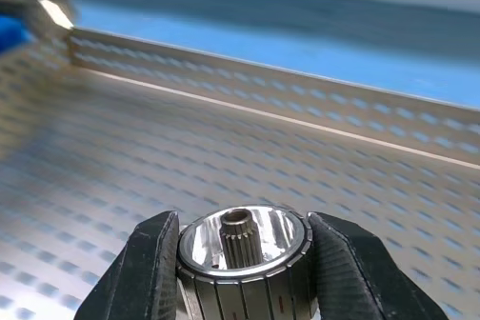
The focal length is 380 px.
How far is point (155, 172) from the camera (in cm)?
24.5
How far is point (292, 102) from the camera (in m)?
0.281
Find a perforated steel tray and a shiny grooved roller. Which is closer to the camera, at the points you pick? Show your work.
Perforated steel tray: at (35, 159), depth ≈ 25.7 cm
Shiny grooved roller: at (247, 285), depth ≈ 7.9 cm
Depths: 7.9 < 25.7
Closer: shiny grooved roller
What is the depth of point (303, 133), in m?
0.272
